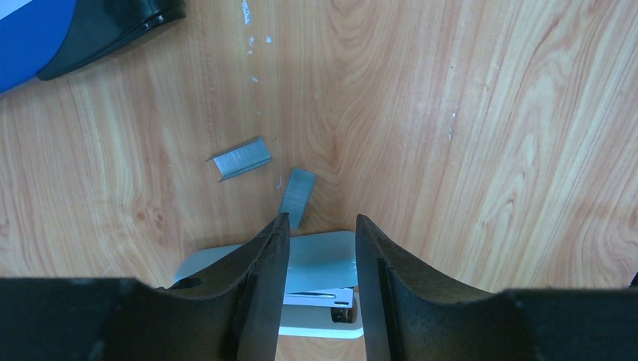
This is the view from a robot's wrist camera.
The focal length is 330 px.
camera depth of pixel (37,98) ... 15.7 cm
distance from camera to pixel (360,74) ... 14.2 cm
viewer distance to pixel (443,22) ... 13.1 cm
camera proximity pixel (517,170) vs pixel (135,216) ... pixel (517,170)
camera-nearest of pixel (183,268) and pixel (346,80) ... pixel (346,80)
